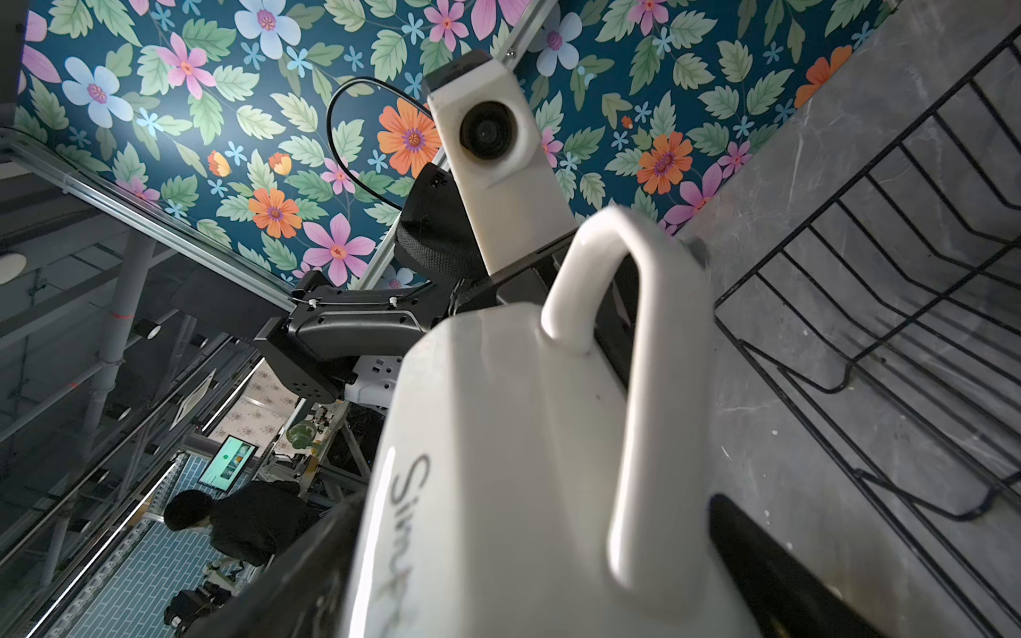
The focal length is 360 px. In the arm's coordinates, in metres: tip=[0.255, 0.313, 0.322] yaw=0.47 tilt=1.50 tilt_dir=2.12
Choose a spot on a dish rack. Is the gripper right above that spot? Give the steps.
Dish rack: at (888, 284)
Where the gripper would land: (530, 512)
Gap right in the image ≈ 0.171 m
Gap up in the image ≈ 0.239 m
Image right, in the arm's axes = (cos(yaw), sin(yaw)) = (cos(0.47), sin(0.47)) = (0.892, 0.453)
Image up, in the arm's axes = (-sin(yaw), cos(yaw)) = (-0.453, 0.892)
Move = gap right · image right + gap up · image up = 0.171 · (0.892, 0.453) + 0.239 · (-0.453, 0.892) = (0.044, 0.291) m
Goal = tip + move = (0.255, 0.313) + (0.044, 0.291) = (0.299, 0.604) m
Length of the move = √(0.044² + 0.291²) = 0.294 m
Lined up (within 0.02 m)? 0.294 ≥ 0.02, so no
